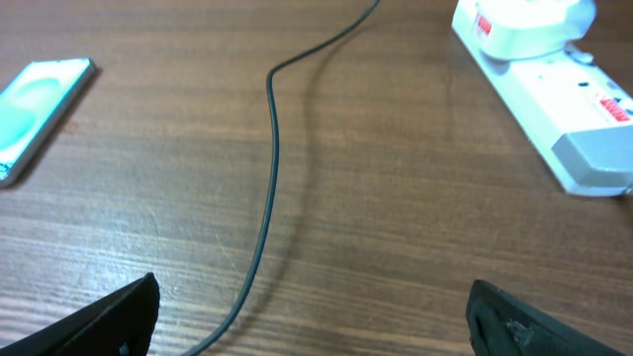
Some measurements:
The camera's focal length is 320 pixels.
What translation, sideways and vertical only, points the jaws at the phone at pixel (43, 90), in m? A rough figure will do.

Jog 0.24 m to the left and 0.02 m up.

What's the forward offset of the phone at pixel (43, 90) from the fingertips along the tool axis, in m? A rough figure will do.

Estimated 0.21 m.

